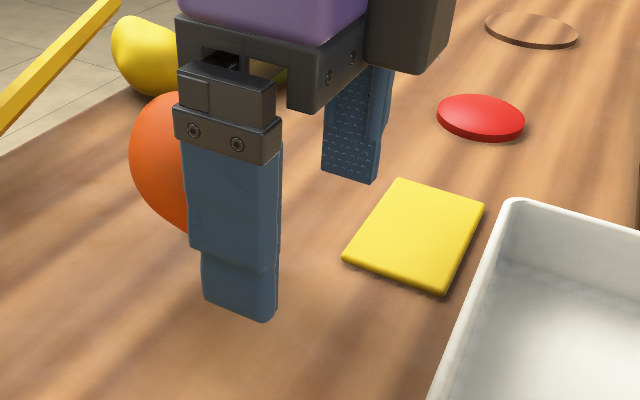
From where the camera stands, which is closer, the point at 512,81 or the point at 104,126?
the point at 104,126

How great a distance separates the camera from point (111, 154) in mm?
417

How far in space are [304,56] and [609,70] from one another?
523 millimetres

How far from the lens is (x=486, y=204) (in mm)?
394

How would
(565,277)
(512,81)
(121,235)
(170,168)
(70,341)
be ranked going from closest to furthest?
1. (170,168)
2. (70,341)
3. (565,277)
4. (121,235)
5. (512,81)

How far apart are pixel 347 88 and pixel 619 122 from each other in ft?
1.077

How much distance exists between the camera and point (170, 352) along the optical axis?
281 mm

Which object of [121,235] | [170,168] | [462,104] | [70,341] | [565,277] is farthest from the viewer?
[462,104]

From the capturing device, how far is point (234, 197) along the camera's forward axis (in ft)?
0.607

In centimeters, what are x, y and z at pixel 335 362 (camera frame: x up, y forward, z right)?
(-7.7, 28.2, 0.7)

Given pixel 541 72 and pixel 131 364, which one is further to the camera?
pixel 541 72

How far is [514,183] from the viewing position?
0.416 meters

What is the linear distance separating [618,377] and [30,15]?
11.304ft

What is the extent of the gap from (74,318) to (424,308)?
177mm

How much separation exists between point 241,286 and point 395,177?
0.222m

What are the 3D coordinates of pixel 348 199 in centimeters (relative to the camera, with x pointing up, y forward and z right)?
(0.0, 38.9, 1.9)

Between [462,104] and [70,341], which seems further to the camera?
[462,104]

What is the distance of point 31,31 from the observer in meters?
2.944

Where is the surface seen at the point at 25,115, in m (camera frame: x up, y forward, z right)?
(0.321, 2.273, -1.119)

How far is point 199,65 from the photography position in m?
0.173

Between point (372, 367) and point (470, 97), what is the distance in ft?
0.959

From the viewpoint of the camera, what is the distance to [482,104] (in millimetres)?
491

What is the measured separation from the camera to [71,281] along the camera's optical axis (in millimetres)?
315
